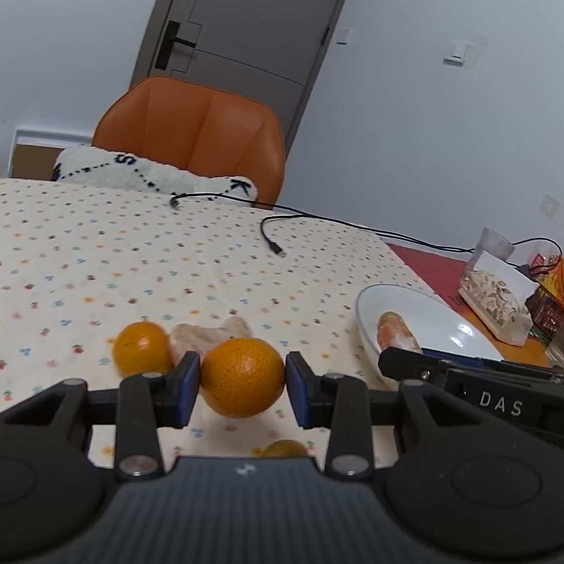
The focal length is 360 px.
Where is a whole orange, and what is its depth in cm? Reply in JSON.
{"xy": [242, 373], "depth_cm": 14.2}
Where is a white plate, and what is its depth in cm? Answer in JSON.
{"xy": [436, 325], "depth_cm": 37.9}
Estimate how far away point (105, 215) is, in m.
0.399
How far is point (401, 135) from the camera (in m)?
1.171
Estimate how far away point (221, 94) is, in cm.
87.3
